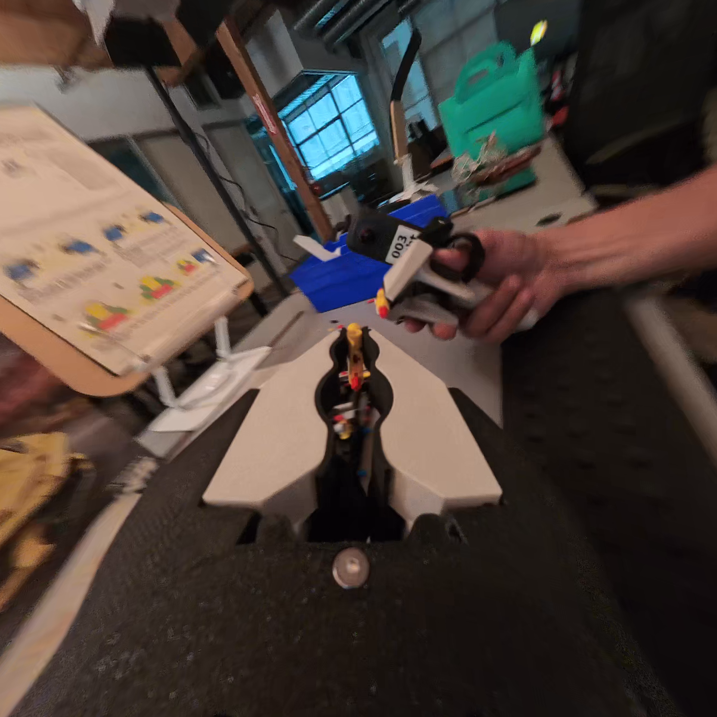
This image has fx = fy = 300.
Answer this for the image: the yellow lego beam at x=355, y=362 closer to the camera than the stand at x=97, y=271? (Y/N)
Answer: Y.
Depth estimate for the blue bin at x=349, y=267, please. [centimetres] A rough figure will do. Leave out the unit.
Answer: 57
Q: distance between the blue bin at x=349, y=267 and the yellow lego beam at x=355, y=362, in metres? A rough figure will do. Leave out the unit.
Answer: 0.46
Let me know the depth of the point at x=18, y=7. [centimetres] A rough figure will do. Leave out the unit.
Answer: 279
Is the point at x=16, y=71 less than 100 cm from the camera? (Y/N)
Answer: N.
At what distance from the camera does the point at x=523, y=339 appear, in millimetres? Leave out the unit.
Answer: 280
